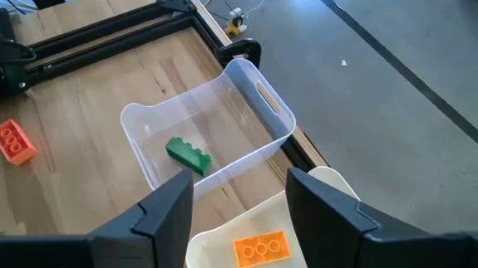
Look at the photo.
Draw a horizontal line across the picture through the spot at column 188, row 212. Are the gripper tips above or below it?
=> Above.
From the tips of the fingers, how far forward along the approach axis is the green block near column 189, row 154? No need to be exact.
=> ~0.24 m.
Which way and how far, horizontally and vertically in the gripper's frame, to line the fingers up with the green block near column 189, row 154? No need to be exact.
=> 0.05 m left, then 0.10 m down.
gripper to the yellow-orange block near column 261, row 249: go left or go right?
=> Right.
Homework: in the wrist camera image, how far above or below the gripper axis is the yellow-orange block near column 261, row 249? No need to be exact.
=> 0.19 m down.
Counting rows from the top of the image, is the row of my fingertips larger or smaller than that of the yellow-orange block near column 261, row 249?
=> Smaller.
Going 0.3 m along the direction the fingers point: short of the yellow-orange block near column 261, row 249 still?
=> No.
